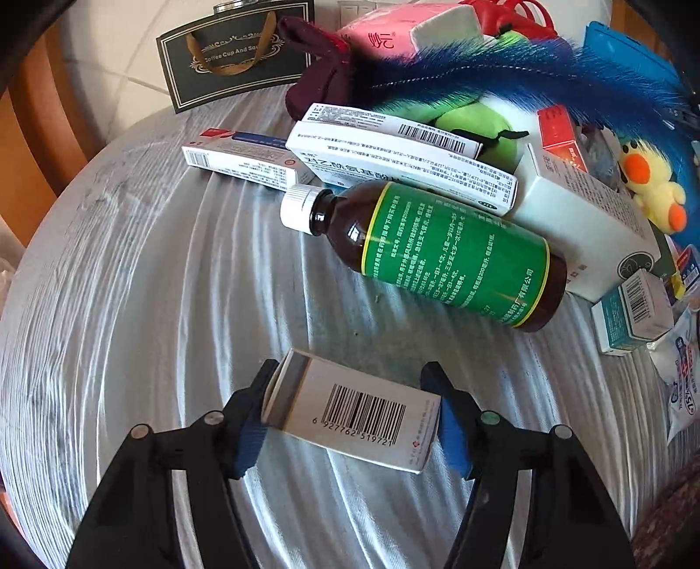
Operator: Give a pixel on a small white box, and its distance along the optical axis in inches.
Robot: (350,412), 3.5 in
Operator: Give the pixel coordinates of the tabletop.
Robot: (131,307)
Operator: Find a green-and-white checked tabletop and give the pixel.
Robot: Not in view.
